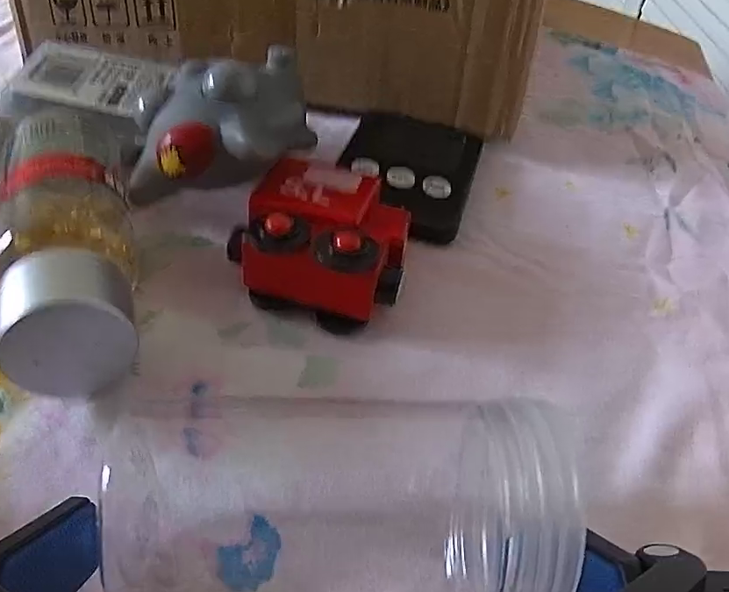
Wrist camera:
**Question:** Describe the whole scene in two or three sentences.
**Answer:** A clear, empty cylindrical container lies on its side between the gripper's jaws at the bottom of the view. Behind it, on a pale cloth with coloured patches, are a red toy vehicle, a grey toy, a flat black object and a clear jar with a silver lid. A brown cardboard box stands at the back.

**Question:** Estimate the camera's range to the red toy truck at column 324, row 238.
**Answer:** Depth: 7.5 in.

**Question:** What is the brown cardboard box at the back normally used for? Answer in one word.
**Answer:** Packaging

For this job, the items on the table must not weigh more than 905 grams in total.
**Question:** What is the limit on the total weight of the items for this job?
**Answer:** The total weight limit is 905 grams.

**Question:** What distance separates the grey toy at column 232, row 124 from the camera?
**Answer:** Looks like 7.4 in.

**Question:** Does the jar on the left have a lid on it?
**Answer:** Yes, the jar on the left has a lid on it.

